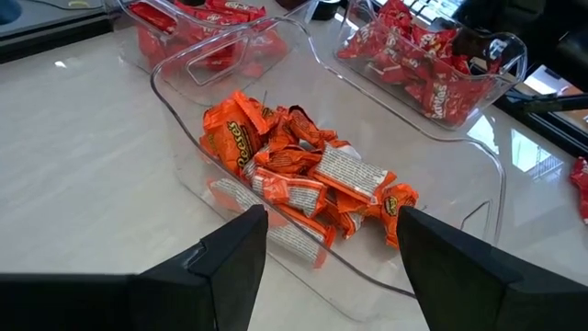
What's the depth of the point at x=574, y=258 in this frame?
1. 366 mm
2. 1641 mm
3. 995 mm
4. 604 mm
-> 1
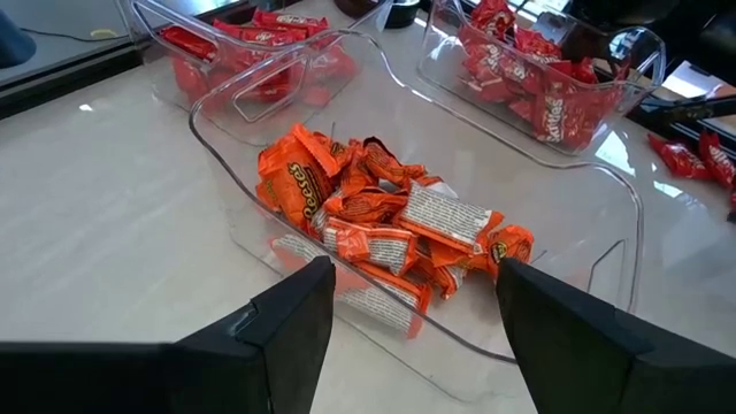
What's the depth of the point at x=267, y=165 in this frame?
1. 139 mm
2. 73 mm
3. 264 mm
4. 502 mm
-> 3
